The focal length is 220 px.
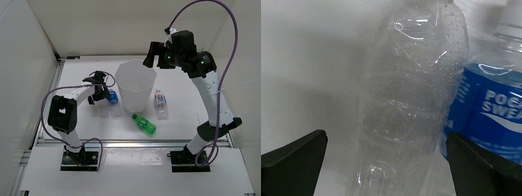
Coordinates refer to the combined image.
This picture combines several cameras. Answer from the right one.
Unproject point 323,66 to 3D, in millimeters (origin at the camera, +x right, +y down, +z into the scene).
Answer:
(-55, -25, 175)

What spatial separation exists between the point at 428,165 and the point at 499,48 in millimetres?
125

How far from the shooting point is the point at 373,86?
0.174 m

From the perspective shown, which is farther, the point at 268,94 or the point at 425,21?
the point at 268,94

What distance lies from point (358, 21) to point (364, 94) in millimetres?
58

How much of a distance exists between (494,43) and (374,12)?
0.094 m

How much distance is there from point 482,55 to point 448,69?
0.024 metres

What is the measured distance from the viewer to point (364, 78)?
179 millimetres

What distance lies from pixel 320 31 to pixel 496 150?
14.8 centimetres

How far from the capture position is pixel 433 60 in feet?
0.504

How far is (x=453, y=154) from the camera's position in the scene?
0.129m

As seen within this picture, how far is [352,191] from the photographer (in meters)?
0.226

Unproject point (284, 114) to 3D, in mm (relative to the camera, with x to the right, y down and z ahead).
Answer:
(-95, 15, 193)

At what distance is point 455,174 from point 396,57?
8.8cm

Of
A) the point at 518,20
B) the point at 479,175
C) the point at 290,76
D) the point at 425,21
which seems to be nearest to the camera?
the point at 479,175

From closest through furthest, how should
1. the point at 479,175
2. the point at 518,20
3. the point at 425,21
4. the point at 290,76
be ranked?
the point at 479,175 → the point at 518,20 → the point at 425,21 → the point at 290,76

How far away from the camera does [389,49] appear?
0.160m

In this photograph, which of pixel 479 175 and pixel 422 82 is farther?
pixel 422 82

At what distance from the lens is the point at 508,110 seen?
12.5cm

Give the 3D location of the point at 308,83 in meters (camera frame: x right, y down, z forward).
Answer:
(-0.069, -0.012, 0.181)

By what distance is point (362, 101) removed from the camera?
187mm

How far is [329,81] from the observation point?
18.0 cm

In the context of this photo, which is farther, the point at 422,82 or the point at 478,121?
the point at 422,82
